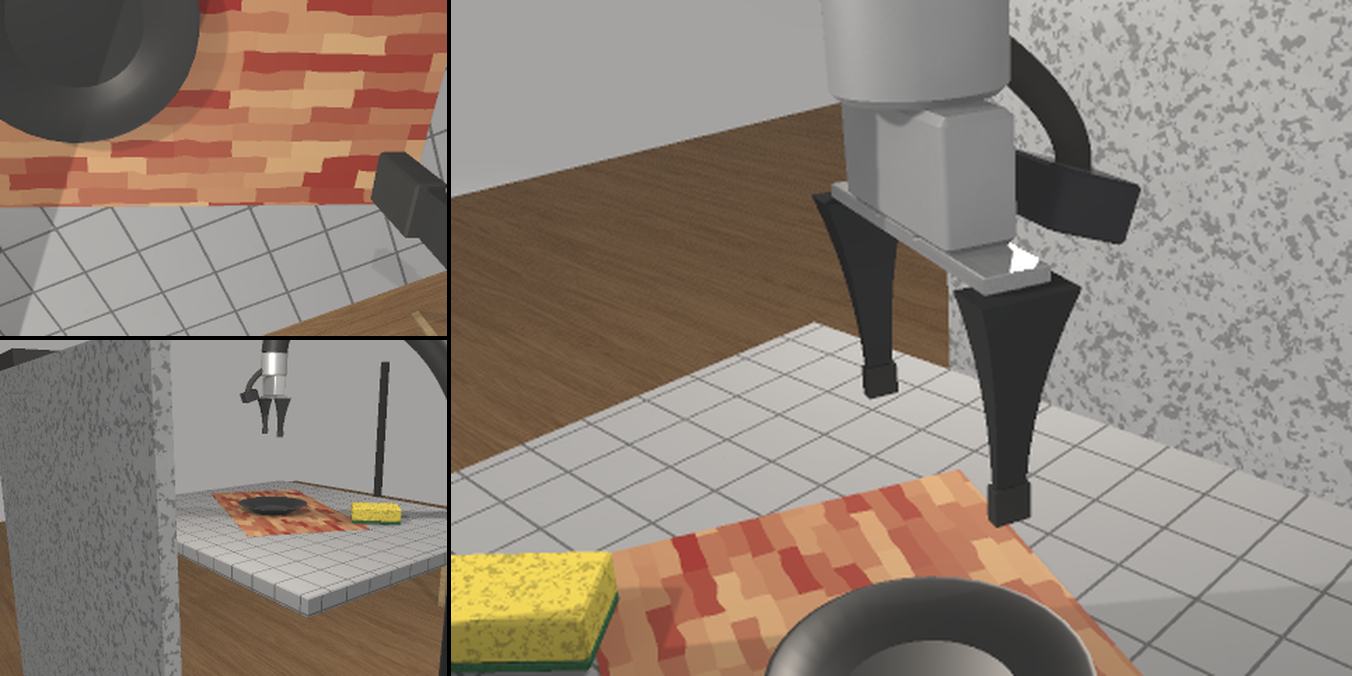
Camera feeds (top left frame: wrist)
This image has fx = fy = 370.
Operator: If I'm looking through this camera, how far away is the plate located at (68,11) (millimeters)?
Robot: Approximately 217mm.
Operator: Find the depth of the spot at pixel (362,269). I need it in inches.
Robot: It's roughly 15.4in from the lens.
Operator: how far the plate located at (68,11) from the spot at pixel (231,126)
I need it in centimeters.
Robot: roughly 14.6cm
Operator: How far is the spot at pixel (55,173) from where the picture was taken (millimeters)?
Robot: Looks like 281mm.
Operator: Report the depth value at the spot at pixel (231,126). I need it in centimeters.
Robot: Somewhere near 29.0cm.
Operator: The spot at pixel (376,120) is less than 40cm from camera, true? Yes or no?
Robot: Yes.
